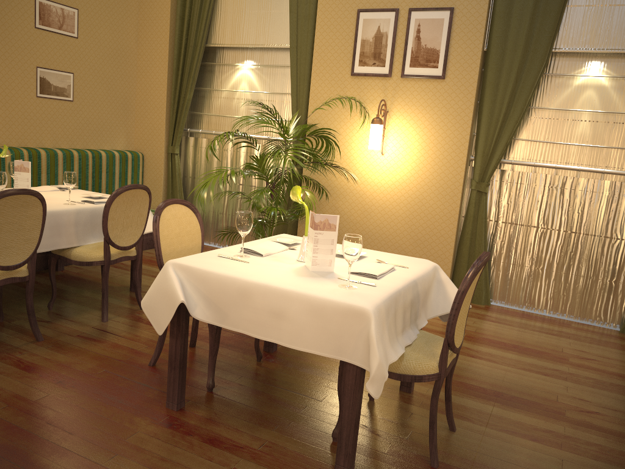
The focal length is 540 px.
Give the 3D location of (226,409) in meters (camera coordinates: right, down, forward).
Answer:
(-0.43, 0.88, 2.71)

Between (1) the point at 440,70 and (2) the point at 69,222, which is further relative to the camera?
(1) the point at 440,70

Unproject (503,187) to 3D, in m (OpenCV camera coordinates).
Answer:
(1.76, -0.43, 4.97)

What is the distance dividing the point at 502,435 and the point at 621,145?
9.98 feet

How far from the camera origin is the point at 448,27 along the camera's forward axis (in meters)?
4.83

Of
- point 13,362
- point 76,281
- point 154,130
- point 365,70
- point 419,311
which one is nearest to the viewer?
point 419,311

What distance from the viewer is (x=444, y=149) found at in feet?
16.4

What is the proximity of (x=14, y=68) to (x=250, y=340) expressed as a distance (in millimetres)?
3635

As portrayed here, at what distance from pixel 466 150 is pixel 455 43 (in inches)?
37.8

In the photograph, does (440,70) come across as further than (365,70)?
No

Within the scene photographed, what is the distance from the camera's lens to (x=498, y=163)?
4.85 m

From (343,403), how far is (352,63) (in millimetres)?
3859

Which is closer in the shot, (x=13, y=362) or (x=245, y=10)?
(x=13, y=362)

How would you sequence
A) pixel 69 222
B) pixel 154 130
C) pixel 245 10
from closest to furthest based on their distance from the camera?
pixel 69 222
pixel 245 10
pixel 154 130

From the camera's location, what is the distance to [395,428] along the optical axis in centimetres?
269

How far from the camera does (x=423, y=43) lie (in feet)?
16.2

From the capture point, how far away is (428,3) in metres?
4.90

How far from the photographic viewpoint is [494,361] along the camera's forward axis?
3.67m

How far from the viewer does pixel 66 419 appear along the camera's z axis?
98.1 inches

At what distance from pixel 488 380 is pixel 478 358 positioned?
1.19 feet

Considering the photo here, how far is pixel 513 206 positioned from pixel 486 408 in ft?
8.15

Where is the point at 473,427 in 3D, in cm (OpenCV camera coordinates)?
(82, 99, 277)

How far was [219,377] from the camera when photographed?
3063 mm
